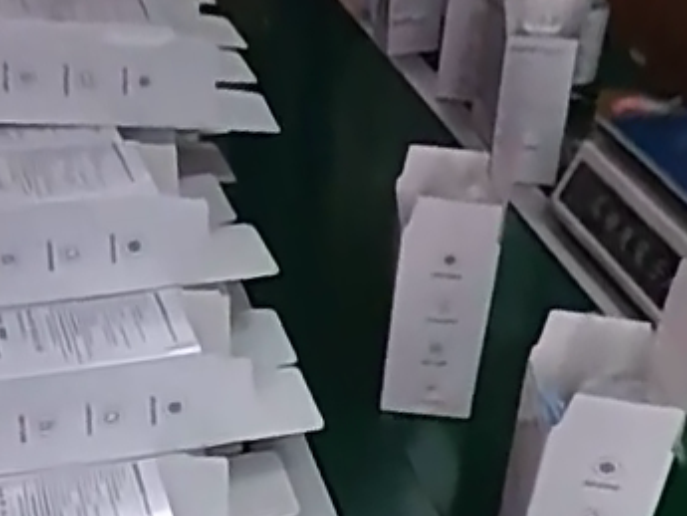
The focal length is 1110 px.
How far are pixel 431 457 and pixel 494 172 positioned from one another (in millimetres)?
232

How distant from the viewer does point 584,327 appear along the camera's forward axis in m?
0.65

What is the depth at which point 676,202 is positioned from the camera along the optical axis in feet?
3.21

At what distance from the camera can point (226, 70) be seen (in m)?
0.86

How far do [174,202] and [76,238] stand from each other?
6.5 cm

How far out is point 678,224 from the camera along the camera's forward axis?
0.96m

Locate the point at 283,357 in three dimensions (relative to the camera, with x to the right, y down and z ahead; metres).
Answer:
(-0.042, 0.071, 0.784)

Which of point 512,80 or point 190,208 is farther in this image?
point 512,80

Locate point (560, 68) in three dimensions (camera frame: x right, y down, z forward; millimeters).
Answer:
(215, -187, 1111)

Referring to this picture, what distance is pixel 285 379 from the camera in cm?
76.6

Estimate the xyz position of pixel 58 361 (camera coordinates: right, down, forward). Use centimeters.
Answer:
(-16.9, 6.2, 65.7)

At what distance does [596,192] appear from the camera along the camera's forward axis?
1.03 m

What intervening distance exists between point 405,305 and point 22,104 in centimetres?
30.2

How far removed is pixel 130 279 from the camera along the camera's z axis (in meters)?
0.72

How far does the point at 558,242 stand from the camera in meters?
1.07

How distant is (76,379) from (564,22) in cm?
68.1

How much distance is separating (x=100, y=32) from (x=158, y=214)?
13.9 cm

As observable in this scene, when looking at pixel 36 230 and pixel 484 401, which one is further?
pixel 484 401

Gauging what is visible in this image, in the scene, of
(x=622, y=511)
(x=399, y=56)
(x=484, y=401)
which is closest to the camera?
(x=622, y=511)

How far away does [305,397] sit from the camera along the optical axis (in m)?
0.73

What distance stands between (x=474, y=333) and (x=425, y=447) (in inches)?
4.41

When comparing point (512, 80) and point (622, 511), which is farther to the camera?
point (512, 80)

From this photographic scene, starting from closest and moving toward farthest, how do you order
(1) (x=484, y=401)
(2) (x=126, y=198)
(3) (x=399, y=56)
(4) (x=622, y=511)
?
(4) (x=622, y=511)
(2) (x=126, y=198)
(1) (x=484, y=401)
(3) (x=399, y=56)
